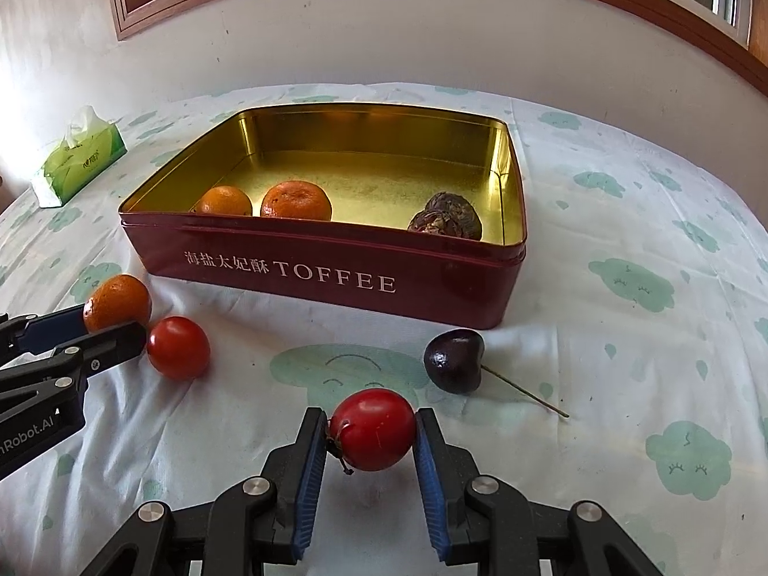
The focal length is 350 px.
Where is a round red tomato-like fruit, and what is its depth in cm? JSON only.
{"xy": [371, 427], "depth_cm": 10.6}
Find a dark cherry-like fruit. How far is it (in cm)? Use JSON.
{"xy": [455, 354], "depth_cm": 14.0}
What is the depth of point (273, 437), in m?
0.14
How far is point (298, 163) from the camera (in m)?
0.29
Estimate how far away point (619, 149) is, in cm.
33.5
